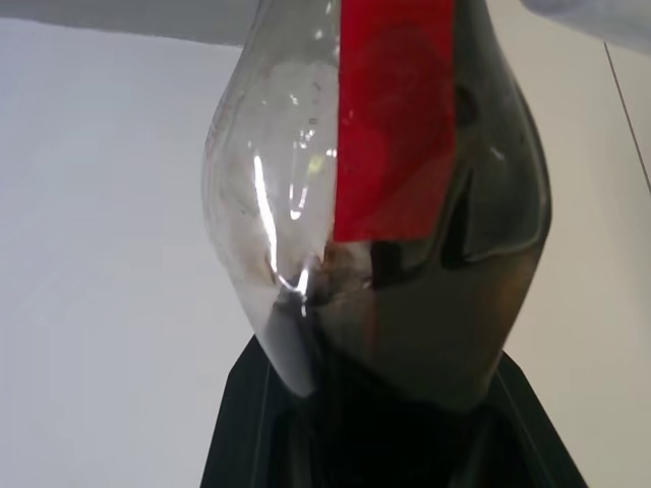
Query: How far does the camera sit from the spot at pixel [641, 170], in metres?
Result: 0.249
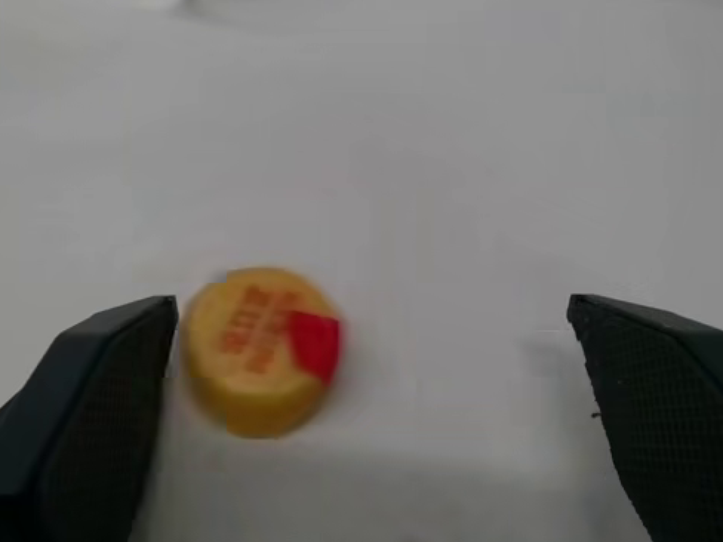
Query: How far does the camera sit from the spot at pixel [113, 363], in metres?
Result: 0.071
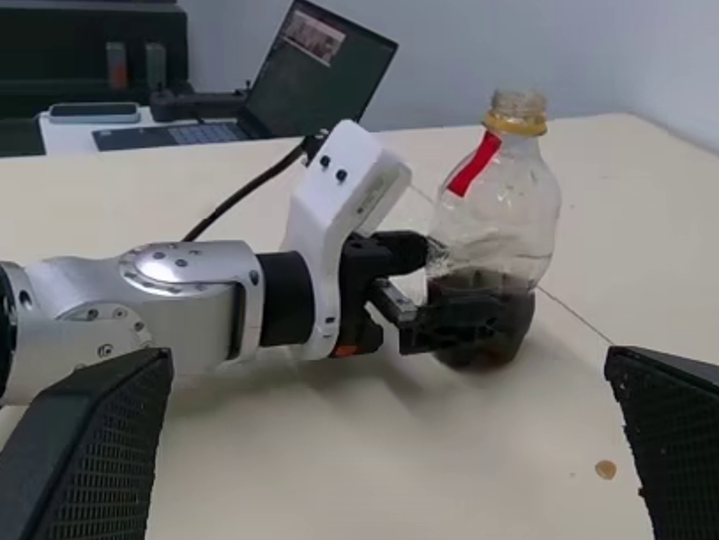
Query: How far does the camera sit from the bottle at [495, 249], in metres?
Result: 0.367
